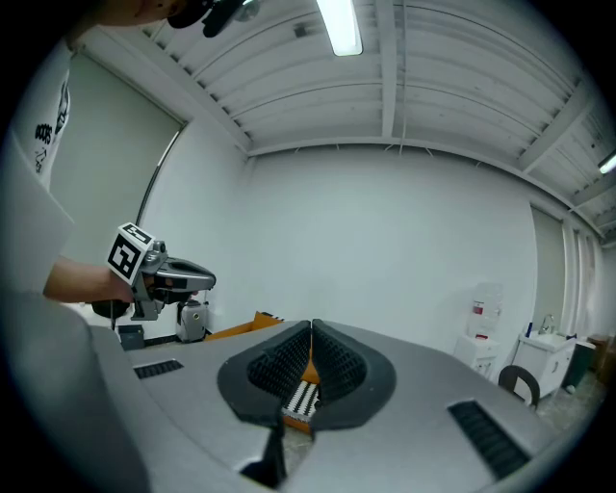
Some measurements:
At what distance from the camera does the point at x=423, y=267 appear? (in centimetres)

It's roughly 122.4cm from the lens.

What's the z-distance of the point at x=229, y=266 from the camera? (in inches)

About 77.3in from the camera.

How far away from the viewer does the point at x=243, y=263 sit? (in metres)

1.885m from the camera.

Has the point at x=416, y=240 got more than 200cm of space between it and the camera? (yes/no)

no

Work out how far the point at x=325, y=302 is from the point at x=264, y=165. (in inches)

Estimated: 88.6in.

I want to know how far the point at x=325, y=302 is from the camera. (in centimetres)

Close to 145.7cm.

